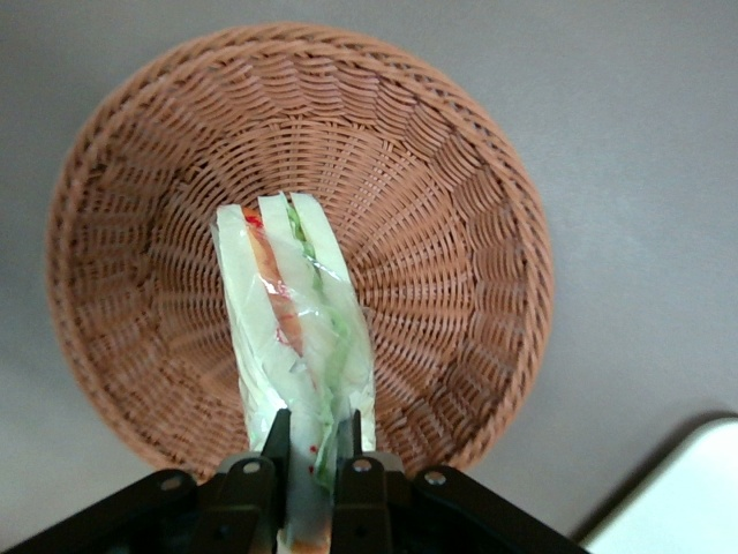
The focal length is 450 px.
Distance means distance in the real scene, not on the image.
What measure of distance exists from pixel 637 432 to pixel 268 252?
293mm

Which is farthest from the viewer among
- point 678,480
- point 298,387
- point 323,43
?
point 678,480

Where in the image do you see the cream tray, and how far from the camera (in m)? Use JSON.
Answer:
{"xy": [680, 496], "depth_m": 0.326}

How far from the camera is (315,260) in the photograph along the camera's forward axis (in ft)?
0.68

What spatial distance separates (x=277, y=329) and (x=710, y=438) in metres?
0.32

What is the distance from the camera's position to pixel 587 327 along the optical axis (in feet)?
1.00

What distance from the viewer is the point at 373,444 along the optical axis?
17.5cm

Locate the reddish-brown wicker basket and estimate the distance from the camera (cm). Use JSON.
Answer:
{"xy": [461, 230], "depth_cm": 28.3}

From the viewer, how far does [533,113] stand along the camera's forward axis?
27.1 cm

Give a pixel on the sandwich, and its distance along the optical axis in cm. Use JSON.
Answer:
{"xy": [296, 335], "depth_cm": 18.3}

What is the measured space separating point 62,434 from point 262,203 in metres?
0.28

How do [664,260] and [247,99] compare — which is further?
[664,260]

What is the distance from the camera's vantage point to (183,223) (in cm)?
29.0

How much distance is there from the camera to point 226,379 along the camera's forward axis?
12.41 inches

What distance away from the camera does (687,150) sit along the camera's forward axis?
0.27 meters

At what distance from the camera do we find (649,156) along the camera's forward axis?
0.897 ft

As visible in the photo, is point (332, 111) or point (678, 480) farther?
point (678, 480)

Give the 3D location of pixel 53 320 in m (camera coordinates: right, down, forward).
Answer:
(-0.189, 0.022, 0.263)

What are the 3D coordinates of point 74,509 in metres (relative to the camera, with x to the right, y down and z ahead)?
(-0.248, 0.188, 0.370)

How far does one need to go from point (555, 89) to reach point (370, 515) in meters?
0.27
